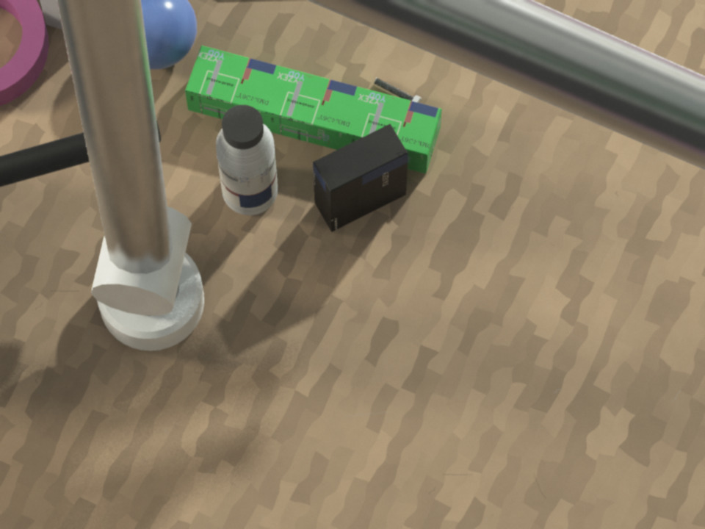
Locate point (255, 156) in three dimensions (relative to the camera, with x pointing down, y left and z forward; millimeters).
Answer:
(-79, 71, 1661)

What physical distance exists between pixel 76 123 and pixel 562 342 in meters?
0.42

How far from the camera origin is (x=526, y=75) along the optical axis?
1.18 meters

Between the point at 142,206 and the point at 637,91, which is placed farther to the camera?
the point at 142,206

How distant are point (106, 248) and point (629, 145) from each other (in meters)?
0.43

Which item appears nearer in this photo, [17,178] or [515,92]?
[17,178]

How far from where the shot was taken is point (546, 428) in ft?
5.53

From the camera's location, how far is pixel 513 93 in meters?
1.79

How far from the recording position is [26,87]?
1783 millimetres

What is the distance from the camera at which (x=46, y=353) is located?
1.71 meters

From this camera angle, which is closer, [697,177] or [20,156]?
[20,156]

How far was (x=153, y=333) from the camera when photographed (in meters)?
1.68

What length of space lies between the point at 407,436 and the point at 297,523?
0.10m

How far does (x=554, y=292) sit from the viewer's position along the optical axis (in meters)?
1.73

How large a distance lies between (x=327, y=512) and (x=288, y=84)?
1.095 ft

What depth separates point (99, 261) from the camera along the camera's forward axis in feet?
5.32

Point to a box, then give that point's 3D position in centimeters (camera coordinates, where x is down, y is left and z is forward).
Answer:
[309, 104], at (-12.3, 3.3, 174.3)

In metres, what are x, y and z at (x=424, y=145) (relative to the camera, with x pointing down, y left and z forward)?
(-0.091, -0.055, 1.730)
